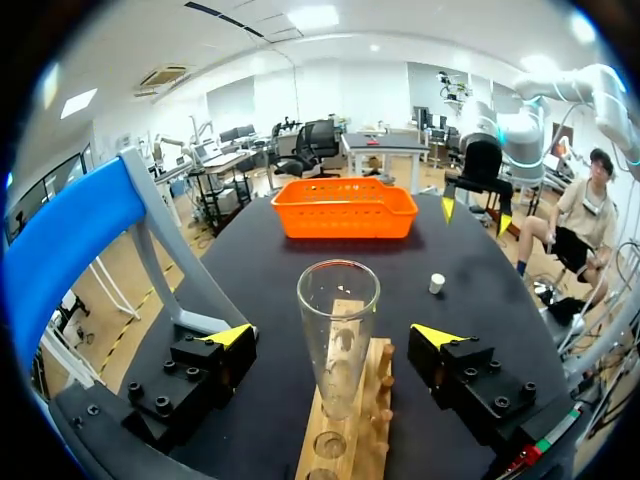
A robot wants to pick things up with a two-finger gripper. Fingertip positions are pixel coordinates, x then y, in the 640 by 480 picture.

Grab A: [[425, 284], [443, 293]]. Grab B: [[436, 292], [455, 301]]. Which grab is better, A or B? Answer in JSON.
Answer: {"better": "A", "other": "finger_hits_object"}

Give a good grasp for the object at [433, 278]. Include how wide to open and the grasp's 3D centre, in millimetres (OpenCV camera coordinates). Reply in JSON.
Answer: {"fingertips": [[423, 283], [446, 292]], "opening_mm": 42, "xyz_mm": [166, 60, 304]}

